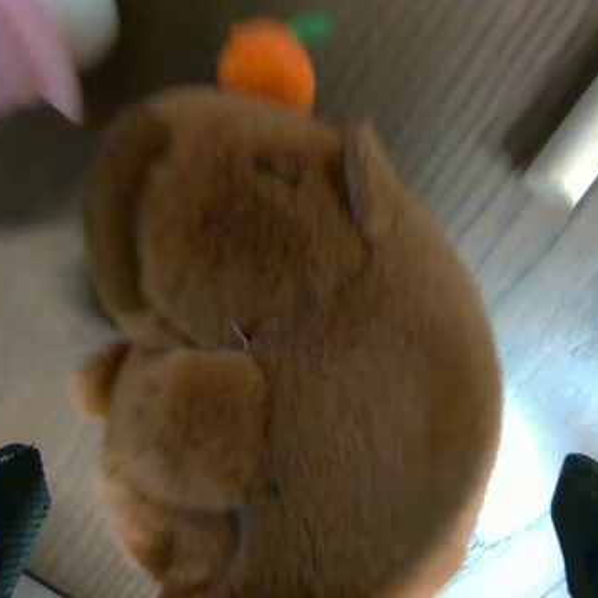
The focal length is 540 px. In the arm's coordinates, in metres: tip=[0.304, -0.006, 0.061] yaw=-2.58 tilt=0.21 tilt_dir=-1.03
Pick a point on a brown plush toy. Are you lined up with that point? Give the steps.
Brown plush toy: at (294, 391)
Spot straight below the gripper: (291, 494)
Gap right in the picture: about 0.001 m
Gap up in the picture: about 0.021 m
Picture right, in the arm's axes = (cos(yaw), sin(yaw)) = (cos(-2.58), sin(-2.58)) = (-0.846, -0.533)
Picture up, in the arm's axes = (-sin(yaw), cos(yaw)) = (0.533, -0.846)
Move = gap right * picture right + gap up * picture up = 0.001 * (-0.846, -0.533) + 0.021 * (0.533, -0.846) = (0.010, -0.018) m
New position = tip + move = (0.304, -0.006) + (0.010, -0.018) = (0.314, -0.024) m
Length of the move = sqrt(0.010^2 + (-0.018)^2) = 0.021 m
Lined up (within 0.02 m)? 0.021 >= 0.02, so no
